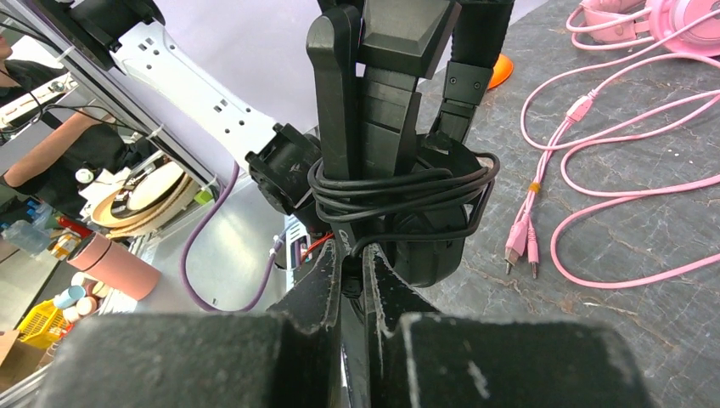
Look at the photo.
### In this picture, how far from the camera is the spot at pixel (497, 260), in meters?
0.348 m.

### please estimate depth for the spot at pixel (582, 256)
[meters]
0.309 m.

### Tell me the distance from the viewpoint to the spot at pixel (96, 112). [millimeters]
633 mm.

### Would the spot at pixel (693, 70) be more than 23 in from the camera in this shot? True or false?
False.

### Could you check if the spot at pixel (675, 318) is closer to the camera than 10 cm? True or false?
False.

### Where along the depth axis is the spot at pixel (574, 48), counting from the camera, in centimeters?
49.2 cm.

